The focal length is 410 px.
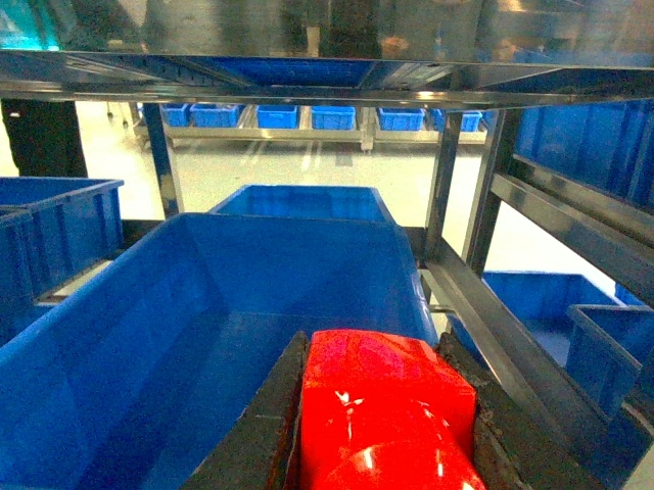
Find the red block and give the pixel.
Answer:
(386, 412)

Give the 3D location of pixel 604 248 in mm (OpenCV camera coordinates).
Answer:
(378, -11, 566)

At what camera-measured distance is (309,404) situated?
0.073 metres

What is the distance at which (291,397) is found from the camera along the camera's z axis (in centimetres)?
7.2

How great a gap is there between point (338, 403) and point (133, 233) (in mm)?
1105

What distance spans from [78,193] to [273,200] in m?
0.412

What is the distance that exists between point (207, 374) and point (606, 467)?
1.435 ft

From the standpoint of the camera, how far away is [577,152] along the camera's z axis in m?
0.709

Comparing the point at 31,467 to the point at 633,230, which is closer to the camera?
the point at 31,467

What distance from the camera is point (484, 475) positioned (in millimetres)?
73

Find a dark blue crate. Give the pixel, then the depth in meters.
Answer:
(154, 347), 0.511 meters

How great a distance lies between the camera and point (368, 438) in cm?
6.7

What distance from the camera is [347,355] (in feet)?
0.277

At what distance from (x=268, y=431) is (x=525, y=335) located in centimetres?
59.6

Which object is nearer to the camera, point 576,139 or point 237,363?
point 237,363

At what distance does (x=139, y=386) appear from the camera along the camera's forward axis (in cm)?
47.4

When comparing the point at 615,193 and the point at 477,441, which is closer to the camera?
the point at 477,441

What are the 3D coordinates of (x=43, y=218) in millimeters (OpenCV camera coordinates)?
(-522, -68, 744)

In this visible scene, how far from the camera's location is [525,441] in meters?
0.067
